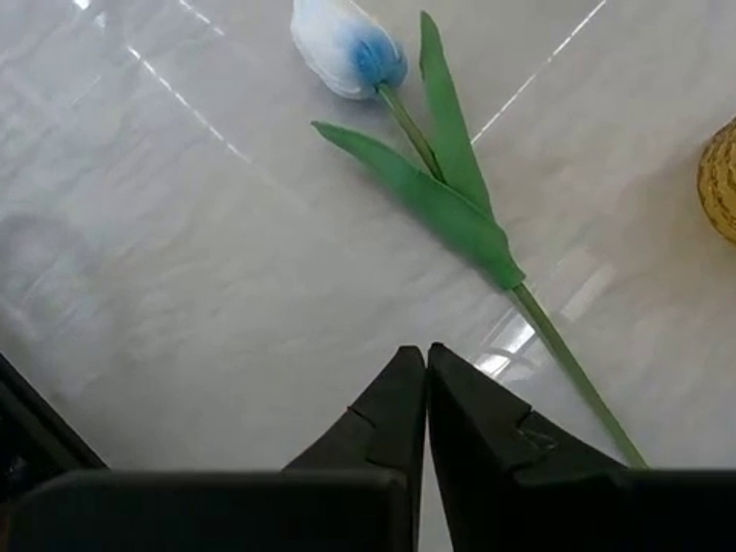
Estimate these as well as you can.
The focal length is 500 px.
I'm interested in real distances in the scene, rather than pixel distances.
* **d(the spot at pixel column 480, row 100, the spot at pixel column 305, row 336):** 121 mm
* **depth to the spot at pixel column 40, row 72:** 227 mm
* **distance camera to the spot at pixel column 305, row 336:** 198 mm
